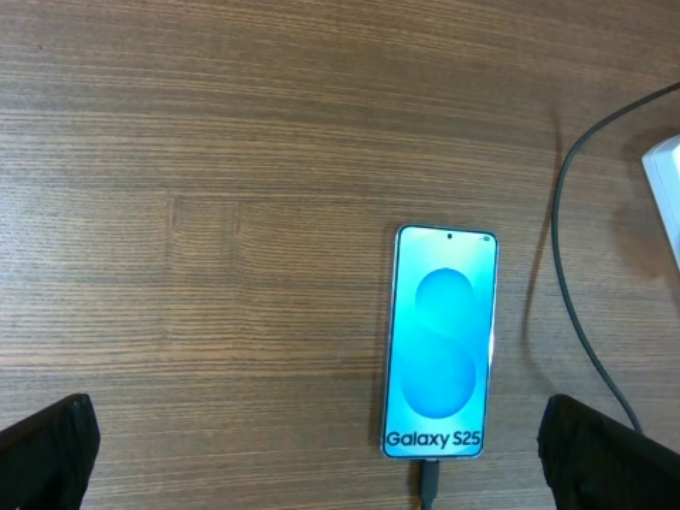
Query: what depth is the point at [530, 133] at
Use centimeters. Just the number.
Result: 32.2
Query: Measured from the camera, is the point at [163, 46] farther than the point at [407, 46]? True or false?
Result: false
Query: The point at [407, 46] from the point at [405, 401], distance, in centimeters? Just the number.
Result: 22.7
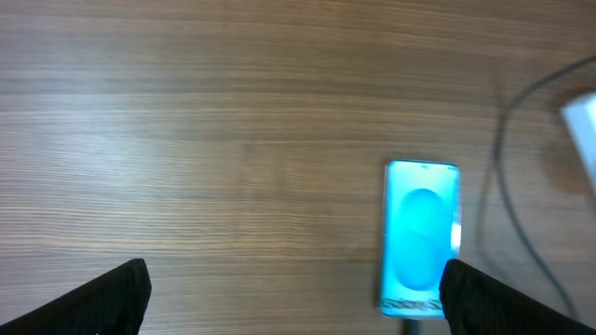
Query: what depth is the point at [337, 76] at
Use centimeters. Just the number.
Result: 28.8
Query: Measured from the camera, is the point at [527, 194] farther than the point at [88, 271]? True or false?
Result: true
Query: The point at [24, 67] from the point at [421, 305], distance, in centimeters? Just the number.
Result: 41.0
